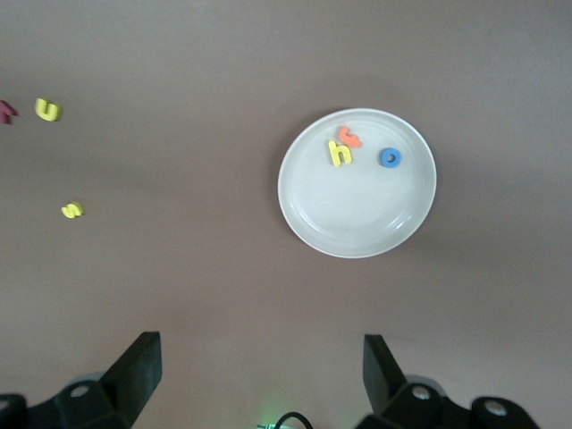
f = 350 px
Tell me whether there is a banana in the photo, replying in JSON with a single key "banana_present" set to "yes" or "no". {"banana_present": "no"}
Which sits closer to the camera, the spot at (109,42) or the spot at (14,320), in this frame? The spot at (109,42)
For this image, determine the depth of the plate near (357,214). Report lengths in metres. 0.473 metres
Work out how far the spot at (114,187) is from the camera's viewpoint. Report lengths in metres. 0.483 metres
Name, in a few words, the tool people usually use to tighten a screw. a screwdriver
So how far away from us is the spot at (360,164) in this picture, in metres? 0.445 metres
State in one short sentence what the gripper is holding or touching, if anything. The gripper isn't holding or touching anything.
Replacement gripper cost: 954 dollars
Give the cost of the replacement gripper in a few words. 954 dollars
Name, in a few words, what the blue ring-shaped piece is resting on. on the white plate
